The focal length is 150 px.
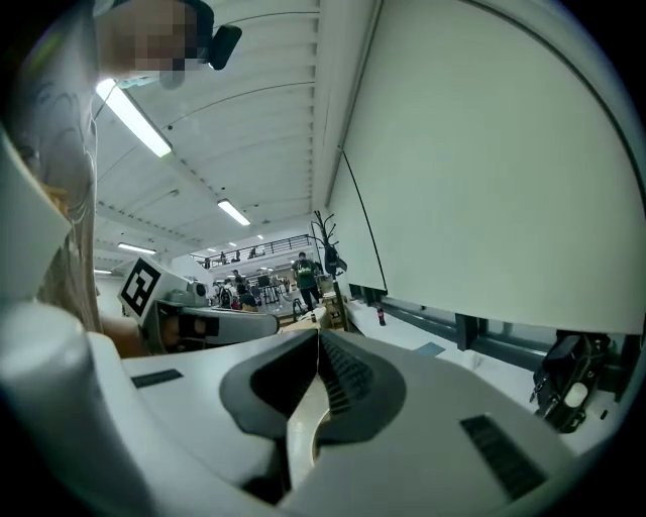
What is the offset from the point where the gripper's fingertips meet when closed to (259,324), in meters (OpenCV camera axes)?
(-0.053, 0.015, 0.032)

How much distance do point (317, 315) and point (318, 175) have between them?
2384mm

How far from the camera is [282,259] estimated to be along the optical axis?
5101 millimetres

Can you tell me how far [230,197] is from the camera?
105.20 inches

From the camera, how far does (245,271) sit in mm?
4995

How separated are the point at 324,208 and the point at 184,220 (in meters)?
3.334

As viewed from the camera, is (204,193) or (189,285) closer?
(189,285)

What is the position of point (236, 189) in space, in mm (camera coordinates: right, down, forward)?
(-1569, -1247, 2508)

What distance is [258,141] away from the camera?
5.503ft

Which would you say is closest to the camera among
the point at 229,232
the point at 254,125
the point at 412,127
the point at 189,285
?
the point at 189,285

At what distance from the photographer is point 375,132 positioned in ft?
3.301

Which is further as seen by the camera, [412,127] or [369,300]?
[369,300]

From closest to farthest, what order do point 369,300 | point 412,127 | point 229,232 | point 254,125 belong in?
point 412,127 < point 254,125 < point 369,300 < point 229,232

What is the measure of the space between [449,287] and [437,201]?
1.595 feet

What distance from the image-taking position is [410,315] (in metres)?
1.378

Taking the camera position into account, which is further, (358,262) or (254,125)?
(358,262)

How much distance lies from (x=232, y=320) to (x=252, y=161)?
2576 millimetres

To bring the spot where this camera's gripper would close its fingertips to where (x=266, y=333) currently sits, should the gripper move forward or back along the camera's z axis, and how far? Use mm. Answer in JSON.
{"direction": "forward", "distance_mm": 32}

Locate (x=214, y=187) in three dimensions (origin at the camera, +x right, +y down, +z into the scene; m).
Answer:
(-1.864, -1.207, 2.227)

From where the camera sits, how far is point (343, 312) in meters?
1.534

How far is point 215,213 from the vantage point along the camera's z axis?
117.92 inches

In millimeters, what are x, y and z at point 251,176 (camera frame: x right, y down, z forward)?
(-1175, -1363, 2301)

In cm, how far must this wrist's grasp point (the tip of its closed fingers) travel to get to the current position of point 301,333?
1.3

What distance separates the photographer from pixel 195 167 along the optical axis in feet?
5.432

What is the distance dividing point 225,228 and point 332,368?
15.491 ft

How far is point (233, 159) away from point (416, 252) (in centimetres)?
252.3

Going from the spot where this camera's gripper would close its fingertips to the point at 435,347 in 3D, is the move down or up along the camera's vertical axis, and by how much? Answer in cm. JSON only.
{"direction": "down", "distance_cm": 58.2}
